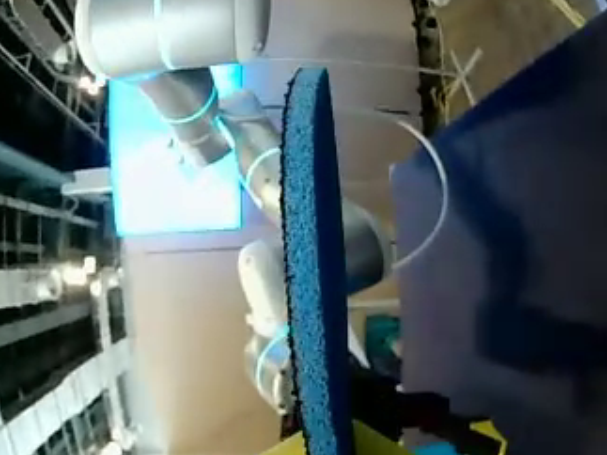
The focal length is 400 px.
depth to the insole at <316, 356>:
2.7in
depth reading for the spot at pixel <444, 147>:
30.2in
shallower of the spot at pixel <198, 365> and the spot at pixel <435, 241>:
the spot at pixel <435, 241>
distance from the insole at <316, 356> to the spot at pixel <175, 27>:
12.7in
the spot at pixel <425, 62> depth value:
92.3in
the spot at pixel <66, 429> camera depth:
186.4in
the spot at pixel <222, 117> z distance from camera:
24.0in
